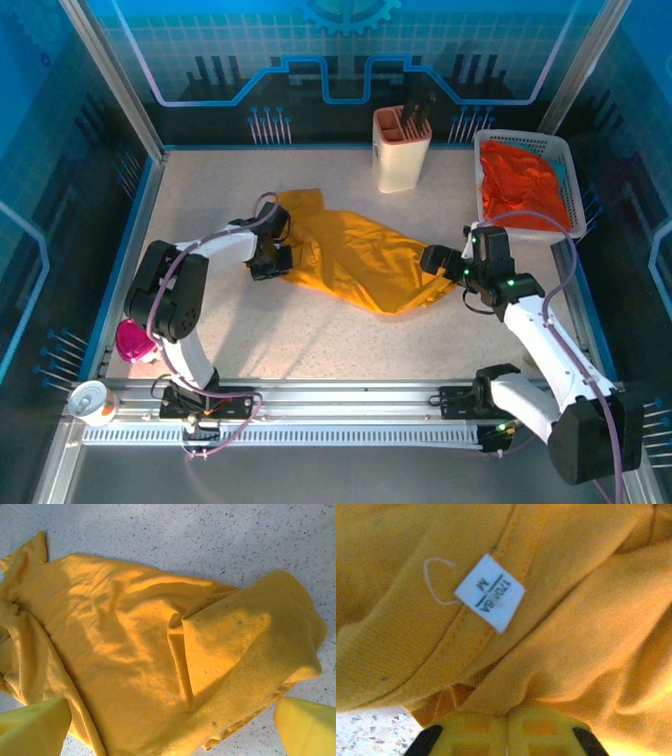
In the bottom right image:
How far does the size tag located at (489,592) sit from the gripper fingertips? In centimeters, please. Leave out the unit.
5.4
